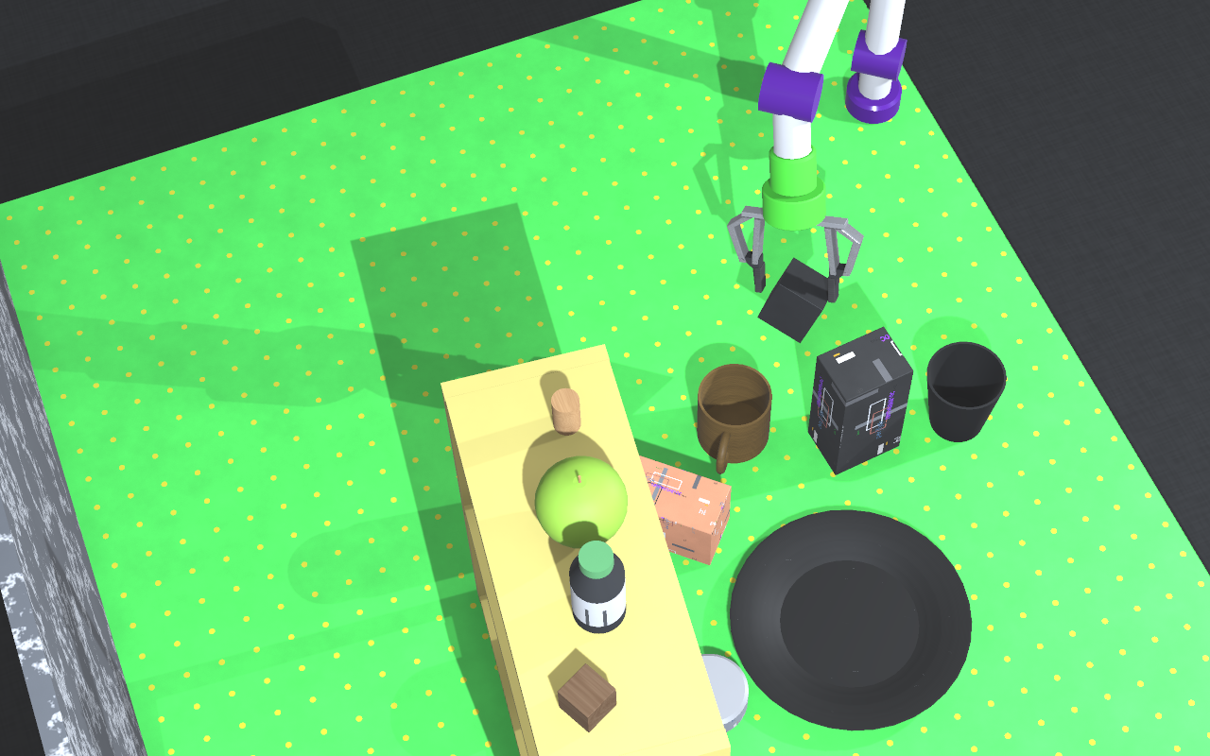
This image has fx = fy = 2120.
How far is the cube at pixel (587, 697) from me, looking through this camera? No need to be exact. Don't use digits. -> One hundred eighty-one centimetres
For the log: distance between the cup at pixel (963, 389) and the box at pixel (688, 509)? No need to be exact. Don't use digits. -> Thirty-eight centimetres
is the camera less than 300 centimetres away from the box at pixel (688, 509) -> Yes
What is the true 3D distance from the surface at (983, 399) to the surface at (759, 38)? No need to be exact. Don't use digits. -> Sixty-two centimetres
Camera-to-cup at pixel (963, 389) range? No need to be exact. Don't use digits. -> Two hundred fifty centimetres
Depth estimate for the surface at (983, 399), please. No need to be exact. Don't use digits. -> Two hundred forty-nine centimetres
